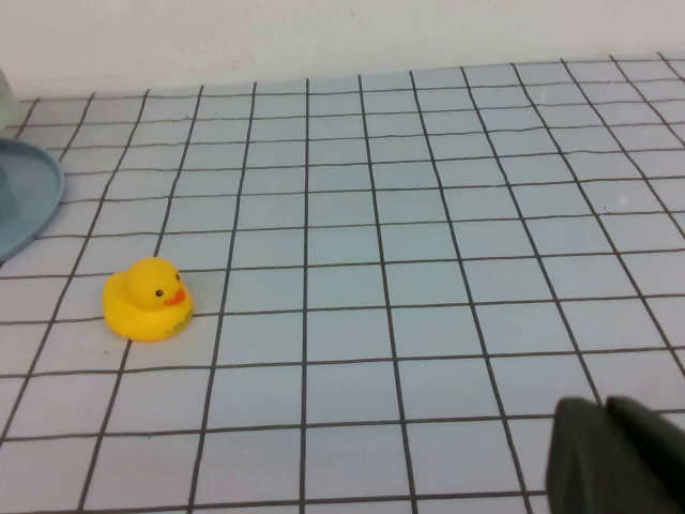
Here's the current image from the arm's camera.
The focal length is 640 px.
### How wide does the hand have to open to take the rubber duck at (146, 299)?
0.043 m or so.

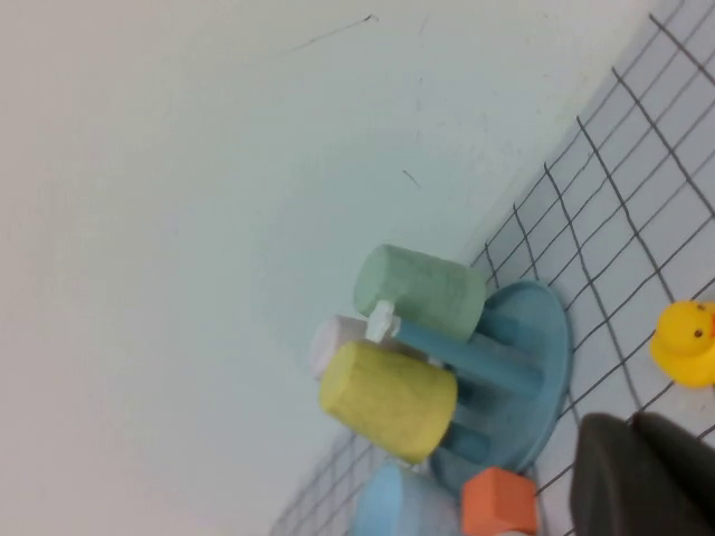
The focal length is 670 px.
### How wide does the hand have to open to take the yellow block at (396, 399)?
0.058 m or so.

